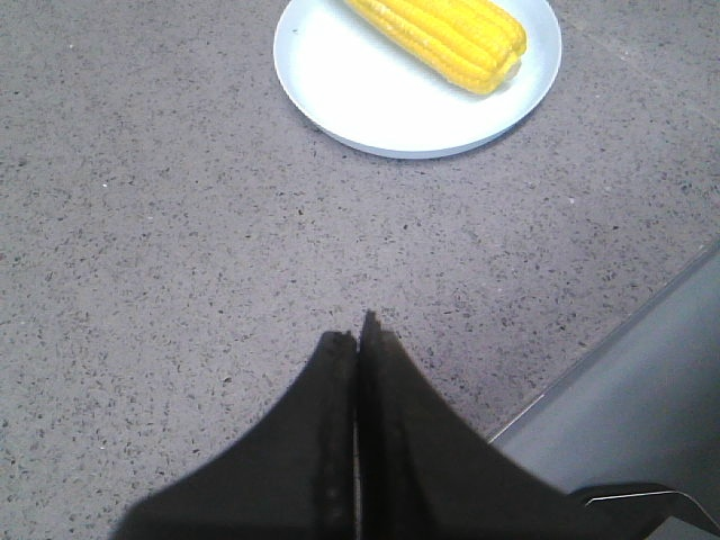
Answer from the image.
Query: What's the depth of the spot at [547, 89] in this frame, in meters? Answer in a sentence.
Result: In this image, the depth of the spot at [547, 89] is roughly 0.332m.
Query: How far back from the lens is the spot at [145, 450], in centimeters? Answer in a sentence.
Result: Seen from the camera, the spot at [145, 450] lies at a depth of 26.1cm.
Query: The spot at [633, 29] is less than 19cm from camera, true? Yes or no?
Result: no
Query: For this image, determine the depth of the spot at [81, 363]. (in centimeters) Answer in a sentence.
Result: Measured from the camera, the spot at [81, 363] is 28.3cm away.
